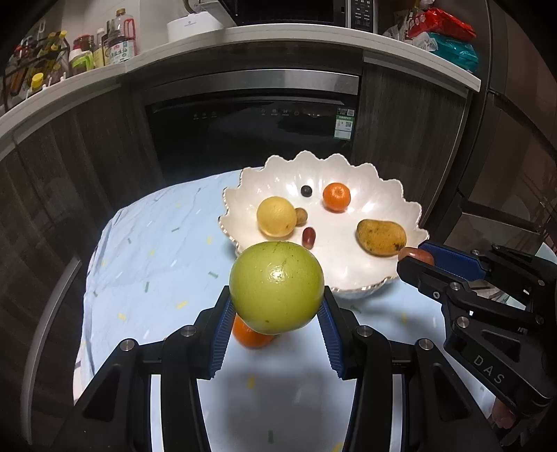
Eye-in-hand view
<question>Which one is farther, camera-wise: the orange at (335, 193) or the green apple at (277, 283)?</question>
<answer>the orange</answer>
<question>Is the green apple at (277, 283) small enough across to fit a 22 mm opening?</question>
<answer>no</answer>
